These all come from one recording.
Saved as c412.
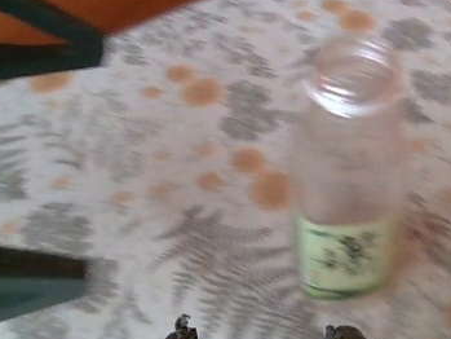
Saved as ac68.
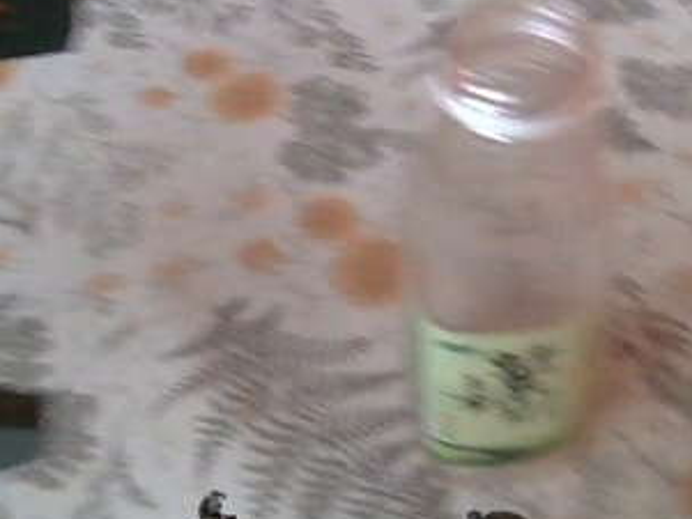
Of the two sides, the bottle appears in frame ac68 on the right.
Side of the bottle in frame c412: right.
